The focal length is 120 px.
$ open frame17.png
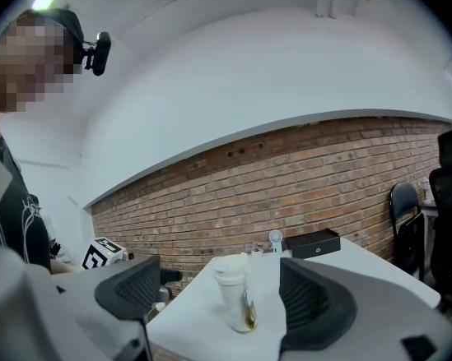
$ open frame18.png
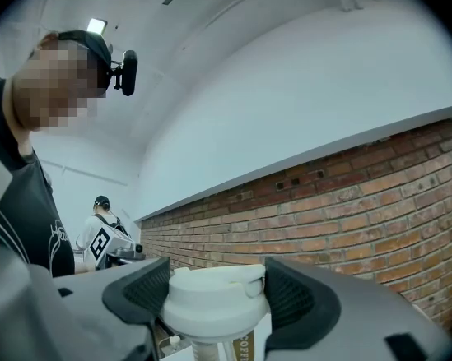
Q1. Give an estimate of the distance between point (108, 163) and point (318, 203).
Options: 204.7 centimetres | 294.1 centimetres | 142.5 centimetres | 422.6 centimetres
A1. 294.1 centimetres

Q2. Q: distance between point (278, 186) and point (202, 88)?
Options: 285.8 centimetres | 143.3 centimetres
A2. 143.3 centimetres

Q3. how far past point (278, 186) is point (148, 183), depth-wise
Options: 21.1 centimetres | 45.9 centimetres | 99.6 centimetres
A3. 99.6 centimetres

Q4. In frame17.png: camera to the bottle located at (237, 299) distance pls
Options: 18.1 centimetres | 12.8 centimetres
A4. 18.1 centimetres

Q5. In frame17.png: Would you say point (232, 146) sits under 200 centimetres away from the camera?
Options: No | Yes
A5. Yes

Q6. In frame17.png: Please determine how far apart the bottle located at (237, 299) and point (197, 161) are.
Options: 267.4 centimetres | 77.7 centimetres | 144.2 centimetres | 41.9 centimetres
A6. 77.7 centimetres

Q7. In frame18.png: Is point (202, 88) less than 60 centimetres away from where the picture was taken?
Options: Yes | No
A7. No

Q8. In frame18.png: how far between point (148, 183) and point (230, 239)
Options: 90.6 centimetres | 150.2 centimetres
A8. 150.2 centimetres

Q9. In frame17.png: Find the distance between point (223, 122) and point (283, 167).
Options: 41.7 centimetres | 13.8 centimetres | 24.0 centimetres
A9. 41.7 centimetres

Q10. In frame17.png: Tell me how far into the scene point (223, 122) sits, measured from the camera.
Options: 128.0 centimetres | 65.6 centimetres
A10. 65.6 centimetres

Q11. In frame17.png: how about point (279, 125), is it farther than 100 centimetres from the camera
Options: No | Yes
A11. No

